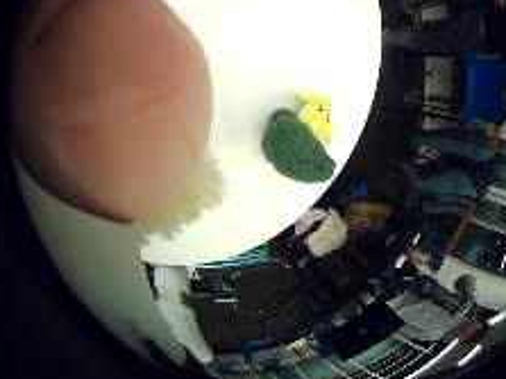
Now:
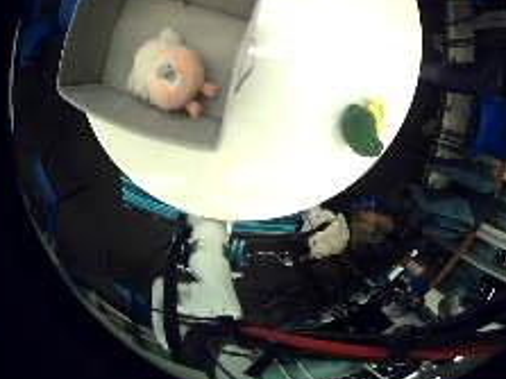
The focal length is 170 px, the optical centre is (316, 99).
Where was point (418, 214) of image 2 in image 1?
[415, 195]
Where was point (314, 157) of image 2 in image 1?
[242, 193]
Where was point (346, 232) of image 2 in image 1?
[341, 225]
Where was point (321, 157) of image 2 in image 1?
[252, 191]
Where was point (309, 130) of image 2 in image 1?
[221, 162]
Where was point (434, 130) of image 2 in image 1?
[417, 98]
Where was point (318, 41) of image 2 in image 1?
[198, 32]
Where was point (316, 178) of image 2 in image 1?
[256, 214]
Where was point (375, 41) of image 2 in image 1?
[298, 9]
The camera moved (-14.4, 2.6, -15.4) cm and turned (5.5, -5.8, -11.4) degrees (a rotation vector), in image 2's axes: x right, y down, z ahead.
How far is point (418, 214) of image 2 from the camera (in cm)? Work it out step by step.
Match in image 1: (415, 195)
Lens distortion: too large to triangulate
Depth ≈ 118.0 cm
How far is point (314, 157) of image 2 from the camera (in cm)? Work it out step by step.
Match in image 1: (242, 193)
Lens distortion: too large to triangulate
Depth ≈ 43.4 cm
